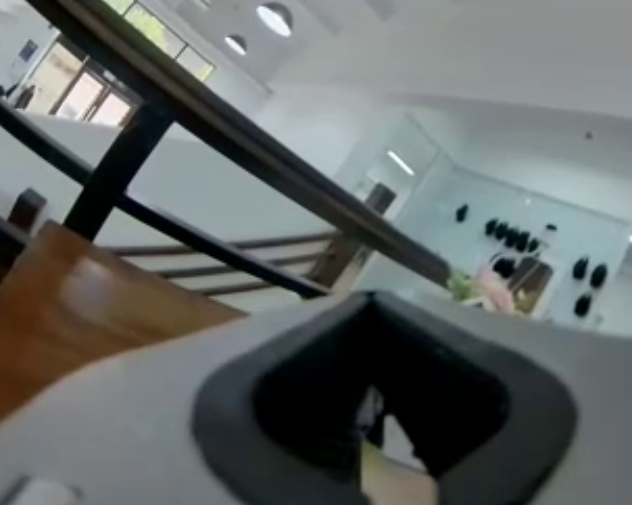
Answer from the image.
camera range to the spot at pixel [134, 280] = 58.4 centimeters
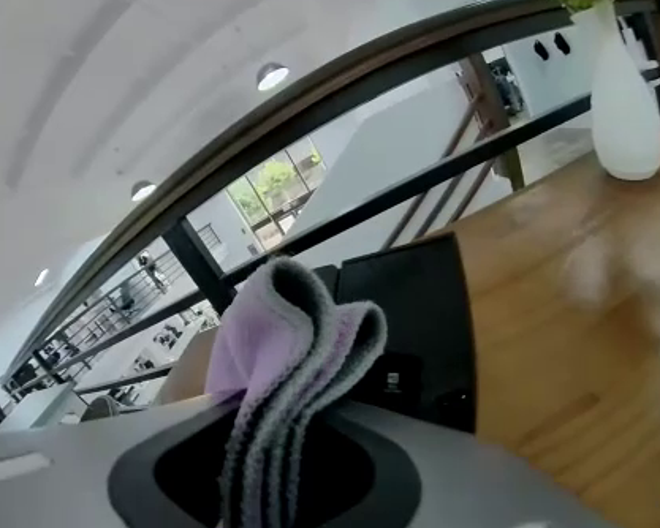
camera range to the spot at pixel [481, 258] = 29.5 centimeters
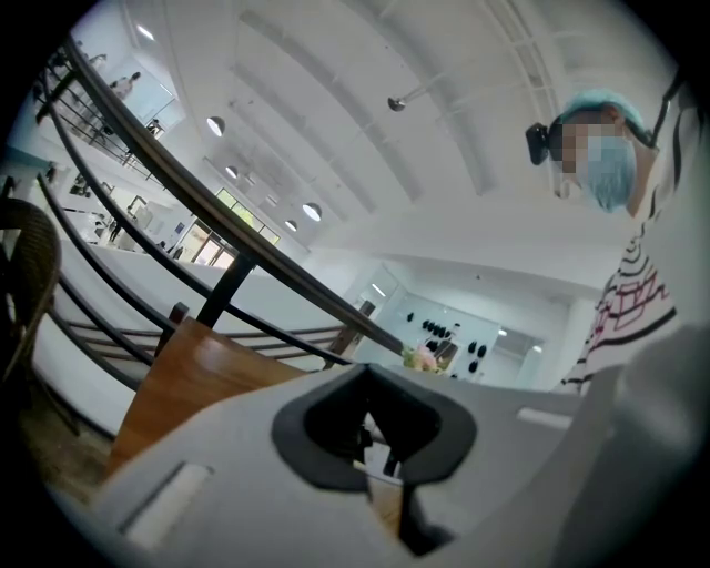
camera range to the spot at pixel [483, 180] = 245.5 centimeters
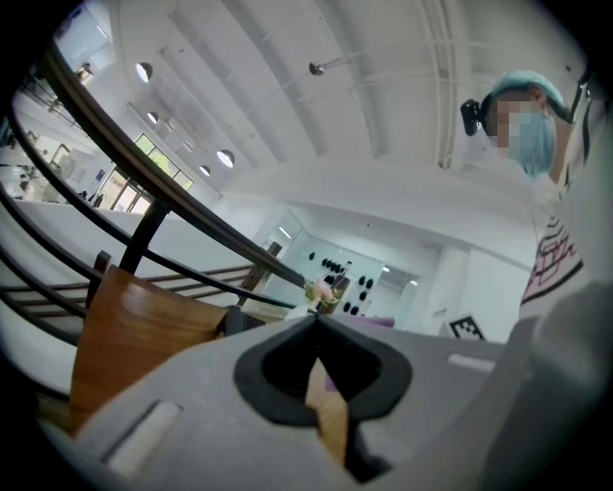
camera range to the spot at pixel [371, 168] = 270.5 centimeters
